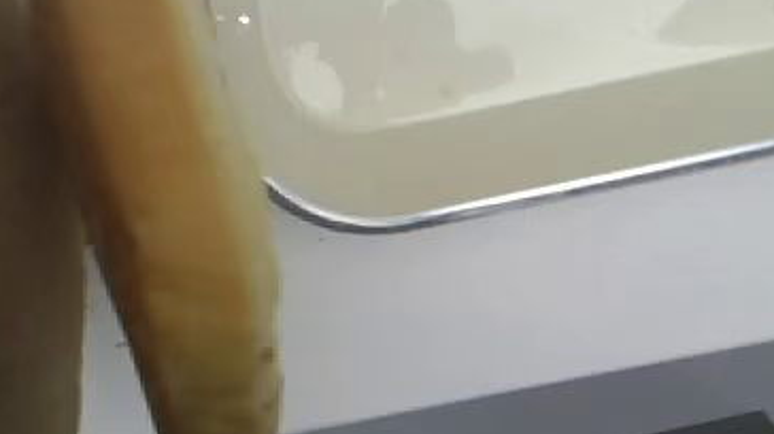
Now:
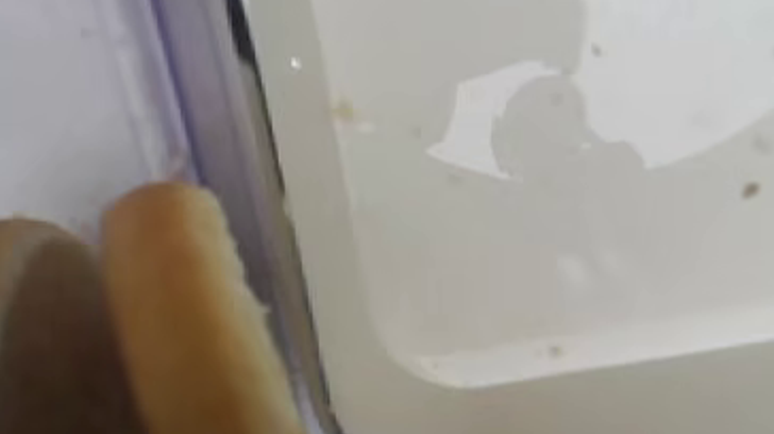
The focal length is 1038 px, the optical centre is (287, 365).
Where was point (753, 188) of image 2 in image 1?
out of view
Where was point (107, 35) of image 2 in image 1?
out of view
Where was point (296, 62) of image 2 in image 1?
out of view
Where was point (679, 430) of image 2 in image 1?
[561, 155]
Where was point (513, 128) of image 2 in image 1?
out of view
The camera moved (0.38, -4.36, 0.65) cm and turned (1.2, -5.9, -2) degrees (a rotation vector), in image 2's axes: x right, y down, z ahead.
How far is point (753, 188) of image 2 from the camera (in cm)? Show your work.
Match in image 1: out of view, so can't triangulate
Depth ≈ 17.3 cm
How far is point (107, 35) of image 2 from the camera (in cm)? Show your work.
Match in image 1: out of view, so can't triangulate
Depth ≈ 16.2 cm
